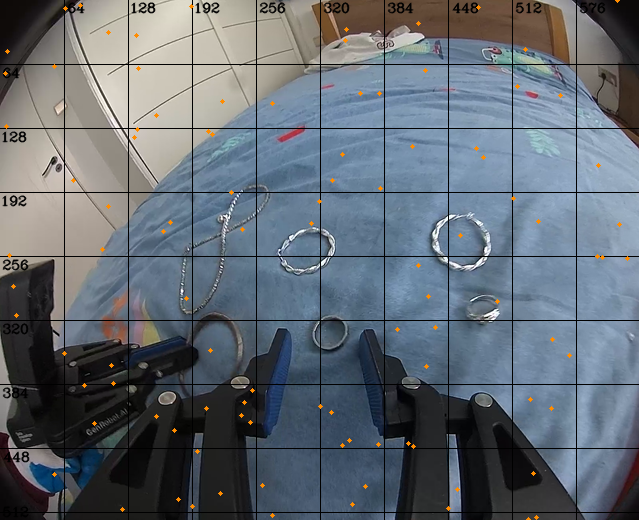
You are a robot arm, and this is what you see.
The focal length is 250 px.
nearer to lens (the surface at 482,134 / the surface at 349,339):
surface at 349,339
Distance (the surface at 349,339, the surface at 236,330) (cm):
7.7
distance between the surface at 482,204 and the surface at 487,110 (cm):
25.9
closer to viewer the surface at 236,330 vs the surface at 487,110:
surface at 236,330
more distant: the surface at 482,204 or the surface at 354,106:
surface at 354,106
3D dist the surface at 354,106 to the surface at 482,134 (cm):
21.8
